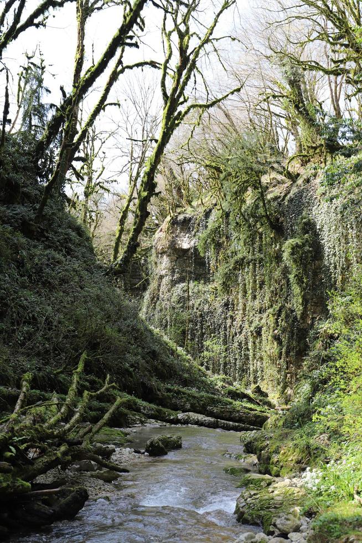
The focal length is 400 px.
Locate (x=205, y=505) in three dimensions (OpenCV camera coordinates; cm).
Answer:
(28, 274, 470)

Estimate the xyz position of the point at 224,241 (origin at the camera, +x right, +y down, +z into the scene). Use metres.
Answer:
(2.13, -1.45, 19.59)

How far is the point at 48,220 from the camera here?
13477mm

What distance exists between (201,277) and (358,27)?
16171 mm

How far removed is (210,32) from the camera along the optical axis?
47.5 ft

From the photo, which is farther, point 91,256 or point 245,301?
point 245,301

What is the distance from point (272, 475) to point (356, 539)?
2881 mm

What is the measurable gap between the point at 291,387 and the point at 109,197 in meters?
21.4

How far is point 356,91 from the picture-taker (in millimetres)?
12648

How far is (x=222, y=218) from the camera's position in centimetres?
1862

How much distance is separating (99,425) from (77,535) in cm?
211

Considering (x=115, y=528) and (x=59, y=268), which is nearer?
(x=115, y=528)

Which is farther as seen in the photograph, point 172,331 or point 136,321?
point 172,331

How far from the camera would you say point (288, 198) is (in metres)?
16.7

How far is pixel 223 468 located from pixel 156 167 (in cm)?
1113

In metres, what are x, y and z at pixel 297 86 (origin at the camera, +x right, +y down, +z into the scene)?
(4.54, -7.21, 15.59)

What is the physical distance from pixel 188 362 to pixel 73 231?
23.7 feet

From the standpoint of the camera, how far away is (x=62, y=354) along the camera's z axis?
8594 mm

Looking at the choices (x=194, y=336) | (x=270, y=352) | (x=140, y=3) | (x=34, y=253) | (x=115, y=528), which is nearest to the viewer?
(x=115, y=528)

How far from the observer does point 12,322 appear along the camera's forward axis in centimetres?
823

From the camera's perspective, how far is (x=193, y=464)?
6625 mm

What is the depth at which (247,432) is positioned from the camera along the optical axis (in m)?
9.65

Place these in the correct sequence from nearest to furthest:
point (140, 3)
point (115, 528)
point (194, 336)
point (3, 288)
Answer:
point (115, 528)
point (3, 288)
point (140, 3)
point (194, 336)
